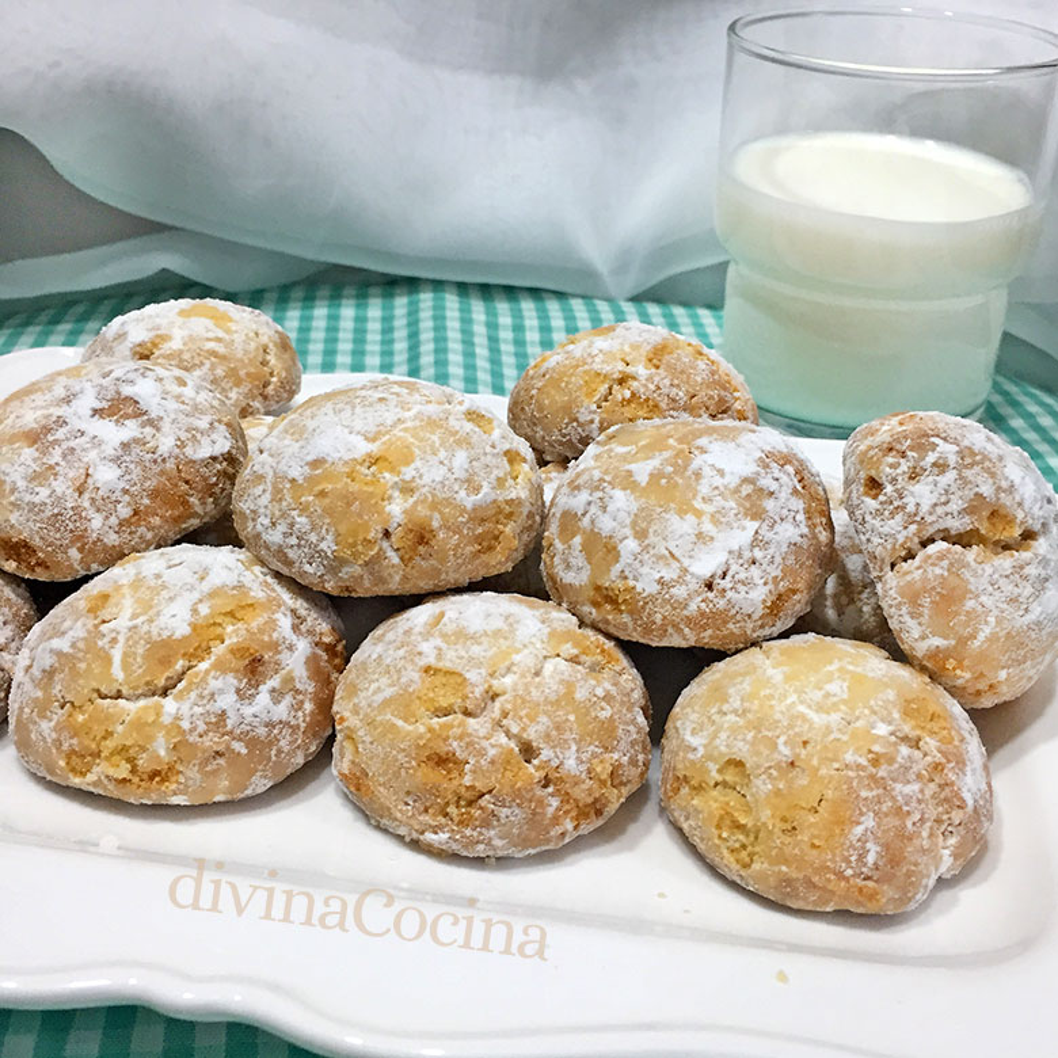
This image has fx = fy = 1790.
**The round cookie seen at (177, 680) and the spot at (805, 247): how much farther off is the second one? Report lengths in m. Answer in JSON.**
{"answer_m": 0.145}

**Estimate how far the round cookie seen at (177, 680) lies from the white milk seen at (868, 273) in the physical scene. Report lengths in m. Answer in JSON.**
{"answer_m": 0.211}

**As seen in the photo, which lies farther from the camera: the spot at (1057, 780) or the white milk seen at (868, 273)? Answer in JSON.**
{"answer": "white milk seen at (868, 273)"}

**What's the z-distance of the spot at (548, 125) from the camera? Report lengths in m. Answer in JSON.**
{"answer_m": 0.563}

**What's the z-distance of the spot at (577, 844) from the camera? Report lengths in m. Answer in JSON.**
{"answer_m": 0.275}

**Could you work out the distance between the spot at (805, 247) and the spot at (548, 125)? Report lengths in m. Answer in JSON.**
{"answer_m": 0.168}

